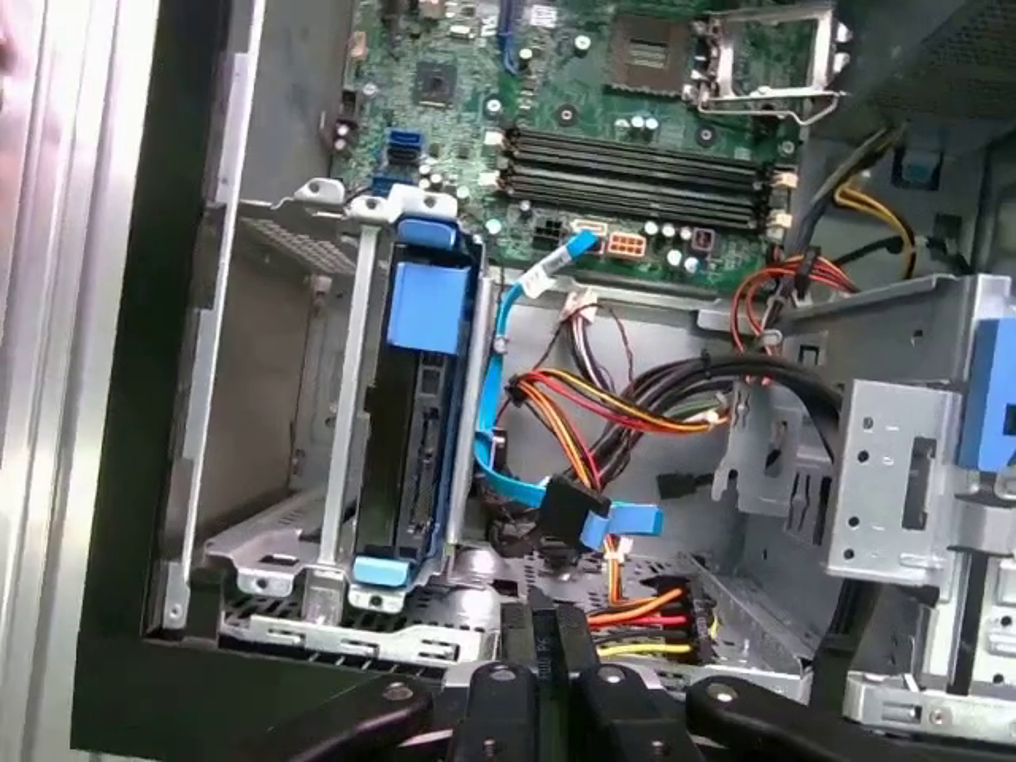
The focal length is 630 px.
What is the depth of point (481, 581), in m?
0.247
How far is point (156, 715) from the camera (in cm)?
18.0
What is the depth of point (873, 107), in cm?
30.5
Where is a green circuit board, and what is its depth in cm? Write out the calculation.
Location: (429, 72)
Endpoints: (351, 102), (794, 155)
Apparent size = √((794 − 351)² + (155 − 102)²) = 446 px
Physical size ≈ 23.6 cm
Depth = focal length × physical size ÷ apparent size = 630 × 23.6 ÷ 446 = 33.3 cm
